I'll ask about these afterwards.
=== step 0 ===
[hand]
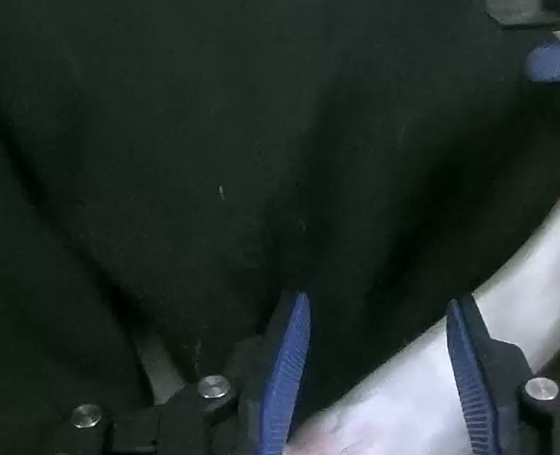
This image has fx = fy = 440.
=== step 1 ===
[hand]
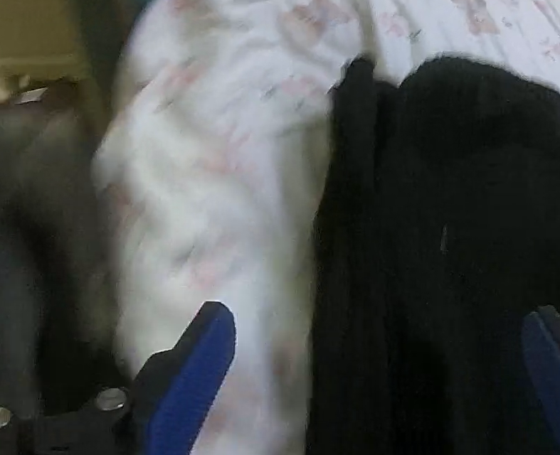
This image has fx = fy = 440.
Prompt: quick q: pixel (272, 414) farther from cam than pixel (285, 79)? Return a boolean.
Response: False

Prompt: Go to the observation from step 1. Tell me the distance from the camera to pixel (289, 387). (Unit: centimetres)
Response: Its depth is about 25.3 cm.

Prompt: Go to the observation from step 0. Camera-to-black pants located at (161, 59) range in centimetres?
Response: 16.1 cm.

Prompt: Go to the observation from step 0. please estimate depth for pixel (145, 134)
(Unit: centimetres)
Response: Around 15.8 cm.

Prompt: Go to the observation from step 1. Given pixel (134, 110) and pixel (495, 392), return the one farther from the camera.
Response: Pixel (134, 110) lies farther out.

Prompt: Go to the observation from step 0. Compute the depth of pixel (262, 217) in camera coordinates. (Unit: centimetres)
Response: 16.5 cm or so.

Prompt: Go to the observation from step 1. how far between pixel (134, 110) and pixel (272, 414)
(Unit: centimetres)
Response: Roughly 21.5 cm in a straight line.

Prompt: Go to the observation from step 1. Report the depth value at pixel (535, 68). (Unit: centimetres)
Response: Depth: 39.6 cm.

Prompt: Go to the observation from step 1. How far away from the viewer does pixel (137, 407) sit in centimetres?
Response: I'd say 7.8 cm.

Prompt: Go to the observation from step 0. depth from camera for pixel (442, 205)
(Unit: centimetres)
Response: Around 18.2 cm.

